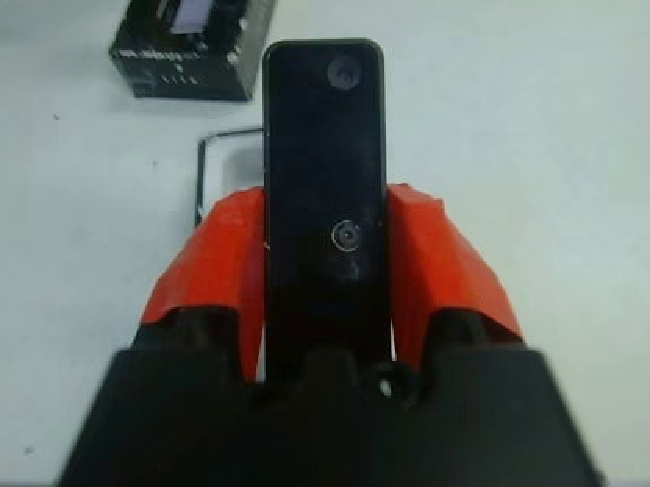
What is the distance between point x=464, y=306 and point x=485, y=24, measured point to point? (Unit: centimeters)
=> 17.5 centimetres.
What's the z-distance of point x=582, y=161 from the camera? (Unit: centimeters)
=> 17.3 centimetres.
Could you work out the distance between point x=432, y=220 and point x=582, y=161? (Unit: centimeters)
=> 11.0 centimetres.
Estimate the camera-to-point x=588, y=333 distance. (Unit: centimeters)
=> 14.8 centimetres.
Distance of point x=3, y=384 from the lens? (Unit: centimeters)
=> 15.8 centimetres.
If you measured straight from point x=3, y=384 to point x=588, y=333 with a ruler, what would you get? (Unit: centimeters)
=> 19.4 centimetres.
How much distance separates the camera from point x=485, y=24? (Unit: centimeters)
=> 20.4 centimetres.
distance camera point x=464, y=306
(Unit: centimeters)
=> 7.4 centimetres.
